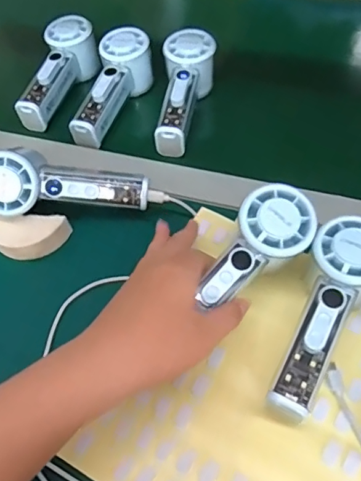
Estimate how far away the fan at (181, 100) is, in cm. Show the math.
Opposite edges: (191, 28), (178, 157)
Physical size ≈ 14.7 cm
Size in pixels = √((191 - 178)² + (157 - 28)²) = 130 px
Focal length ≈ 470 px
Distance = focal length × physical size / size in pixels = 470 × 14.7 / 130 = 53.1 cm
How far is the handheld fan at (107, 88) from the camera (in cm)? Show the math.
Opposite edges: (138, 27), (93, 148)
Physical size ≈ 15.0 cm
Size in pixels = √((138 - 93)² + (148 - 27)²) = 129 px
Distance = focal length × physical size / size in pixels = 470 × 15.0 / 129 = 54.7 cm
